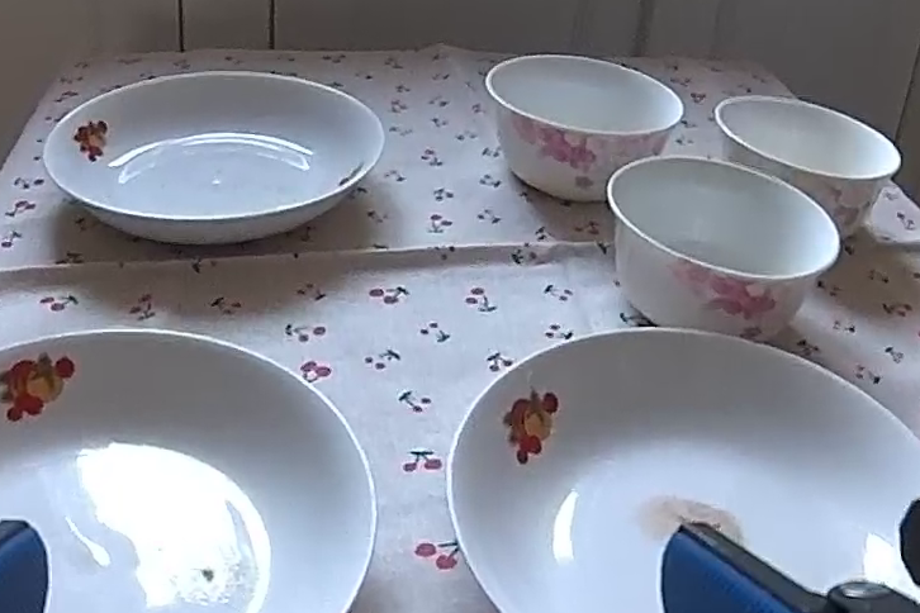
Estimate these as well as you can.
| the separate white bowl at 553,145 - width | 3.7 inches |
| less depth (the separate white bowl at 553,145 vs the white plate at 193,488) | the white plate |
